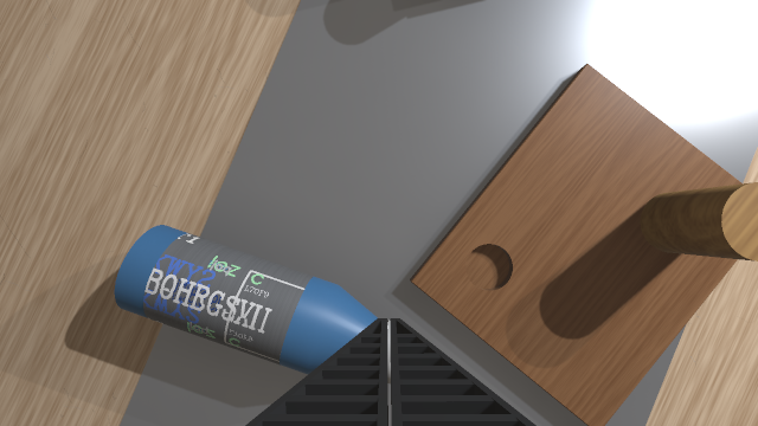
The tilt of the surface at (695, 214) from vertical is 0 degrees.
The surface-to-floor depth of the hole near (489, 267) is 0.3 inches.
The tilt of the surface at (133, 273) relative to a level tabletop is 3 degrees.
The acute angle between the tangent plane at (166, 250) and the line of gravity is 48 degrees.
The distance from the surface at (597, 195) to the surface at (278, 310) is 7.1 inches.
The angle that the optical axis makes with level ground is 88 degrees.
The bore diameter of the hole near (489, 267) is 1.0 inches.
